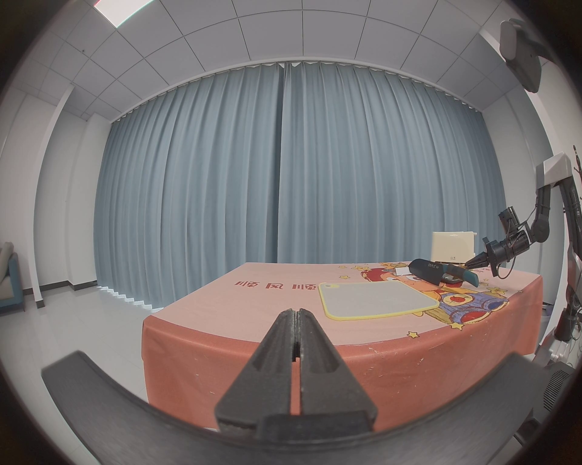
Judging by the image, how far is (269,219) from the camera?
1.220 m

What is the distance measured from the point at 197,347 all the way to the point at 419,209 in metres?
1.678

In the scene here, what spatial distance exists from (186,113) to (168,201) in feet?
3.420

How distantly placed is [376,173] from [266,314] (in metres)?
1.352

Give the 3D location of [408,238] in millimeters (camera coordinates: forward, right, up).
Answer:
(1194, 1036, -58)

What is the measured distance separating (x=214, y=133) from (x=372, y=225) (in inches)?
64.83

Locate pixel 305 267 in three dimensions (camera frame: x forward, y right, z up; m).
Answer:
(0.658, 0.061, -0.153)

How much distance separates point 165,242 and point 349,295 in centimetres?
166.7

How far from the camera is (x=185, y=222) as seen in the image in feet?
4.200

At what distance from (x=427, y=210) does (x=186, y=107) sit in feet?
9.069

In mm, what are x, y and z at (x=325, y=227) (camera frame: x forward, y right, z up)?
(1217, 273, 29)

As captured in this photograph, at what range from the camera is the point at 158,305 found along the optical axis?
4.217 ft

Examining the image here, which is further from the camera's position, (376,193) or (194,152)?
(194,152)

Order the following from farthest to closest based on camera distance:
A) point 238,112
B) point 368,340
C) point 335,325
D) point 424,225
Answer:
1. point 238,112
2. point 424,225
3. point 335,325
4. point 368,340

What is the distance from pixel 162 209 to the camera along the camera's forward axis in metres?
1.315

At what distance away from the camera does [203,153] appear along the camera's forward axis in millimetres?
1286

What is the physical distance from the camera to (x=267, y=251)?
1214 mm

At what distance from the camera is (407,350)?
0.488 ft

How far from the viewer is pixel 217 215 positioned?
1.277 meters

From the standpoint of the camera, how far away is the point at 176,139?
132.3cm

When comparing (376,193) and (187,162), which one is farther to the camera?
(187,162)

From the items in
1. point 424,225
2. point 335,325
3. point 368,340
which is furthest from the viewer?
point 424,225

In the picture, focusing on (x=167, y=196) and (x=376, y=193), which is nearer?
(x=376, y=193)
